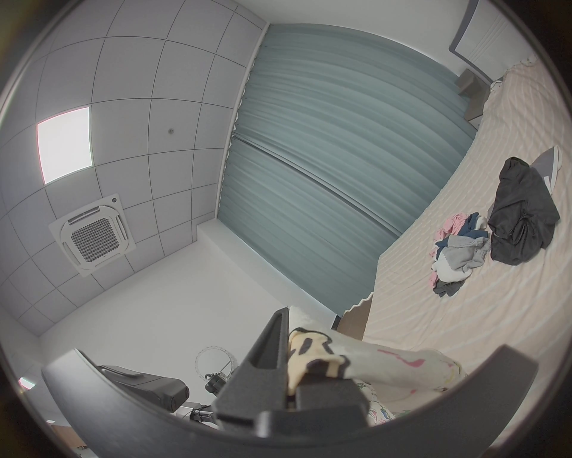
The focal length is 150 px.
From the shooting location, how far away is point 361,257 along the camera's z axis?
5.782 ft

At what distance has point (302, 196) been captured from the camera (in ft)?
6.111

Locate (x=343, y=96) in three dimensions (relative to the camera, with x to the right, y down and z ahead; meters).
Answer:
(0.576, -1.301, 1.177)

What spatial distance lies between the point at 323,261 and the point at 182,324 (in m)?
2.185

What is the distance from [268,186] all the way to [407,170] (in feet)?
5.429

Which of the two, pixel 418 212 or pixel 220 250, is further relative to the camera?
pixel 220 250

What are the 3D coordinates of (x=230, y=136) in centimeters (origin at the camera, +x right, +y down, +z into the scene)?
(-84.6, -140.3, 206.0)

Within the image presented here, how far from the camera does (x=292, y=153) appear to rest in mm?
1701

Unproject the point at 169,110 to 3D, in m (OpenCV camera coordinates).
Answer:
(-1.253, -1.278, 1.150)

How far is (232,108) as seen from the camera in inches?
70.05

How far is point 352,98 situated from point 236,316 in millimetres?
3071

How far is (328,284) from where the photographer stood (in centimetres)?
217.9

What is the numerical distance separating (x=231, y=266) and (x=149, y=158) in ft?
6.393

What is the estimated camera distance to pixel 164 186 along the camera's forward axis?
1.683 metres

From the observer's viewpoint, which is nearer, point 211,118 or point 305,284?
point 211,118

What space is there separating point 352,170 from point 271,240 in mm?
1533

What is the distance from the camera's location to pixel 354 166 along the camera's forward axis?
1421 mm

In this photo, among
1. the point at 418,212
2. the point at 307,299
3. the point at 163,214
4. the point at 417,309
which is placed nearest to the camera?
the point at 417,309

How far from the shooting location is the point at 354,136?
1302mm

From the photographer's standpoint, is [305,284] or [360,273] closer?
[360,273]

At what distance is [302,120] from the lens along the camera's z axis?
58.73 inches

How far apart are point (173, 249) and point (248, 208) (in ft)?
5.271

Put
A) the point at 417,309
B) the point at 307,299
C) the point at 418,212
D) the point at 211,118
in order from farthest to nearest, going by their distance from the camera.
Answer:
the point at 307,299, the point at 211,118, the point at 418,212, the point at 417,309
